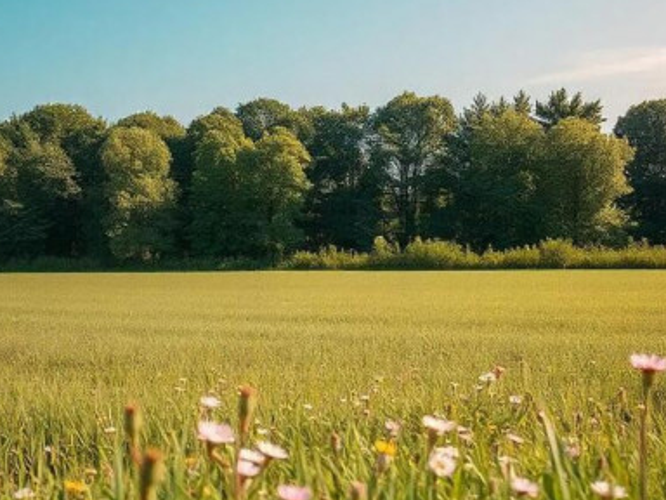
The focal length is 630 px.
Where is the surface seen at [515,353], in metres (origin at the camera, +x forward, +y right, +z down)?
(8.02, 2.32, 1.31)

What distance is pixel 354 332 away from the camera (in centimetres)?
1095

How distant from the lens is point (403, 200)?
73.5 meters

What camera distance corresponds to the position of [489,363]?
702 cm

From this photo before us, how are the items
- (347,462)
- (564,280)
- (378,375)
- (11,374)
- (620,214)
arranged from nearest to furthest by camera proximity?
(347,462) < (378,375) < (11,374) < (564,280) < (620,214)

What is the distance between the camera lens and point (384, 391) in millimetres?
5121

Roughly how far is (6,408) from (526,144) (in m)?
68.3

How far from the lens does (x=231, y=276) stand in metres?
40.2

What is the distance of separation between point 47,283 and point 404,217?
45.8m

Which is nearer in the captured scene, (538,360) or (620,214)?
(538,360)

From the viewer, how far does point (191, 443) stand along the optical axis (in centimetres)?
403

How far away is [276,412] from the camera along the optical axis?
14.8 ft

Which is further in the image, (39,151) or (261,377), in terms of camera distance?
(39,151)

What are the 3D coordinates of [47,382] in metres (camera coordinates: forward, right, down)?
(6.35, -2.91, 1.35)

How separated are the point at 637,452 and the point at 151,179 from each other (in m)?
67.1

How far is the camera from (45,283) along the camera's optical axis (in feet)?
111

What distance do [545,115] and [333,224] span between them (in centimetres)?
2954

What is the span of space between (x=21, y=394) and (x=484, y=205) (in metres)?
65.4

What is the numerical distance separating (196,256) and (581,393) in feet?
210

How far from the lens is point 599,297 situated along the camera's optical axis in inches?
744

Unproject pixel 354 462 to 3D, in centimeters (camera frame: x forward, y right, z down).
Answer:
(271, 9, 92)

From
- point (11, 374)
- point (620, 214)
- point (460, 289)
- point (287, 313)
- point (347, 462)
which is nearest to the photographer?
point (347, 462)

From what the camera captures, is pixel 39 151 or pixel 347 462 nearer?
pixel 347 462
